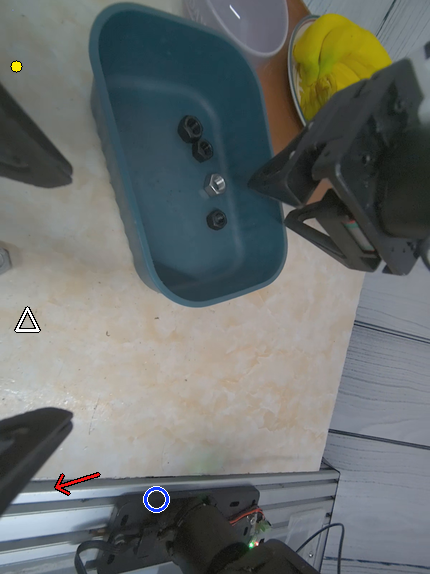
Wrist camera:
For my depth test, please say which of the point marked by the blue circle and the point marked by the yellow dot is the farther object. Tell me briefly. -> The point marked by the blue circle is the farther one.
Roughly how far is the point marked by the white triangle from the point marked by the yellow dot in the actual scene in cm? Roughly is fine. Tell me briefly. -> approx 21 centimetres
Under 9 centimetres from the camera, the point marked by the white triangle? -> no
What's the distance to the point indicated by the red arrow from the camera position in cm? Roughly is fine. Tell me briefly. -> 21 centimetres or so.
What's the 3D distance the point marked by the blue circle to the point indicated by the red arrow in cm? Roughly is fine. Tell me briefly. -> Estimated: 10 centimetres.
